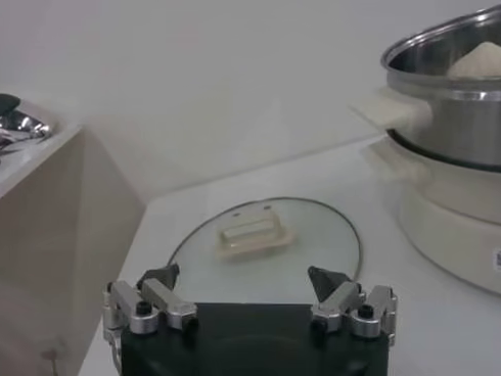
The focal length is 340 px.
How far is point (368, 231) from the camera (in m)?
0.460
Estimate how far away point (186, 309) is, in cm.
15.3
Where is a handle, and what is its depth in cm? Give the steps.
Position in the image: (391, 109)
Edge pixels: (354, 111), (427, 104)
Apparent span = sqrt((427 - 354)**2 + (111 - 104)**2) = 73 px
Actual span ~ 6.6 cm
Distance from the camera = focal length * actual span / apparent span = 340 * 6.6 / 73 = 30.7 cm
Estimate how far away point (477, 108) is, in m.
0.245
